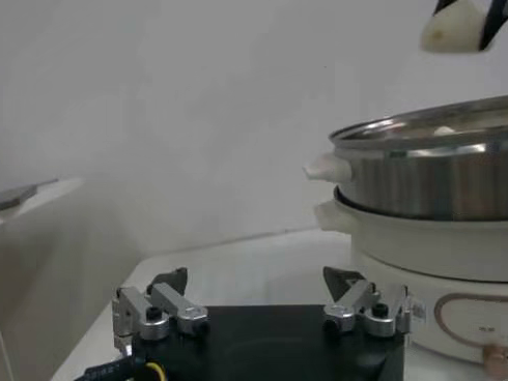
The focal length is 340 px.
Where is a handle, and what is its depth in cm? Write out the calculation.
Location: (331, 170)
Endpoints: (303, 168), (350, 168)
Apparent span = 350 − 303 = 47 px
Actual span ≈ 5.3 cm
Distance = focal length × actual span ÷ apparent span = 340 × 5.3 ÷ 47 = 38.3 cm
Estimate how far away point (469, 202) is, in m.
0.265
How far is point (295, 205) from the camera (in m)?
0.735
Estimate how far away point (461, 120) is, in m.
0.471
